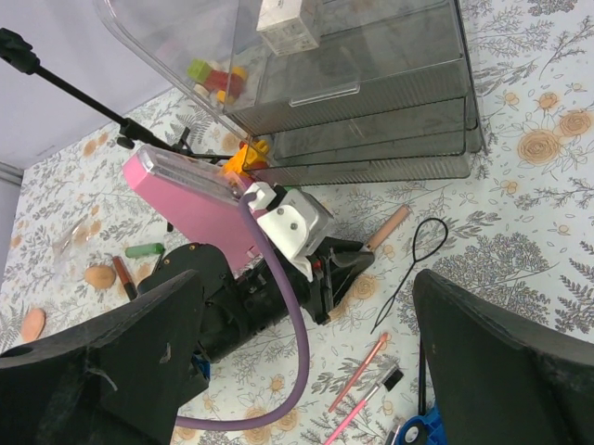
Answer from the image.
Q1. Is pixel (x=15, y=222) located more distant from the camera compared to pixel (x=37, y=322)? Answer yes or no.
A1. yes

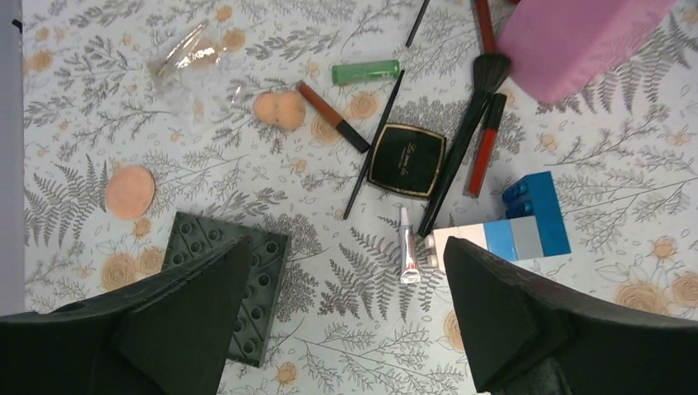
Q2. Is pixel (x=281, y=35) located more distant from the camera compared to pixel (x=283, y=325)? Answer yes or no.
A2. yes

